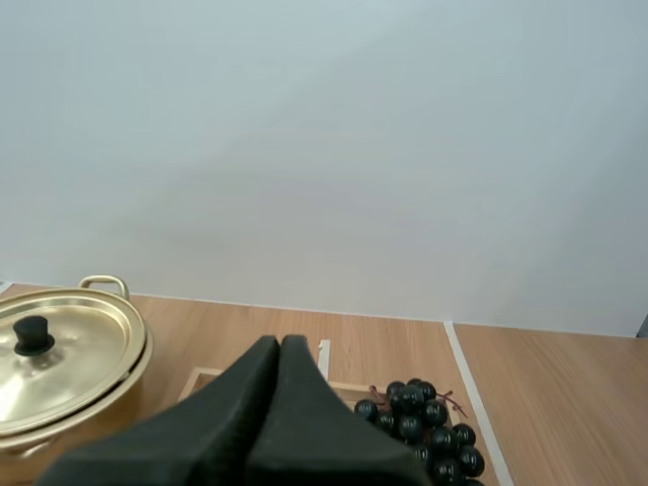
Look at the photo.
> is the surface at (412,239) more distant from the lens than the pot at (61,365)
yes
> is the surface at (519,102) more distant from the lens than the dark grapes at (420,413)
yes
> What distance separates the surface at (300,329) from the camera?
I'd say 50.3 cm.
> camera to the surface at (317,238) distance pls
Looks like 49.3 cm.
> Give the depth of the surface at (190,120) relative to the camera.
The depth is 43.7 cm.
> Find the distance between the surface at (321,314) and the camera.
The camera is 53.6 cm from the surface at (321,314).
